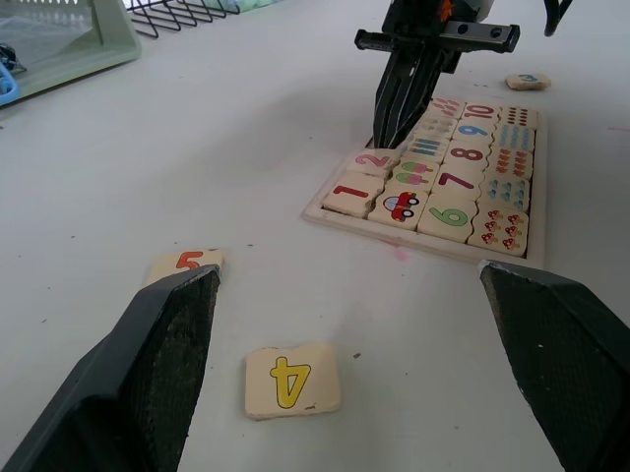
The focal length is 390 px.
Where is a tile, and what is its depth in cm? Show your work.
Pixel: (289, 383)
Endpoints: (245, 386), (338, 376)
Apparent size = sqrt((338 - 245)^2 + (386 - 376)^2) = 94 px
Actual size ≈ 3.5 cm
Distance = focal length * actual size / apparent size = 390 * 3.5 / 94 = 14.5 cm
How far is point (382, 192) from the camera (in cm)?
23.6
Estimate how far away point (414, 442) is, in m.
0.13
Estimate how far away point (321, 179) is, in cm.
25.2
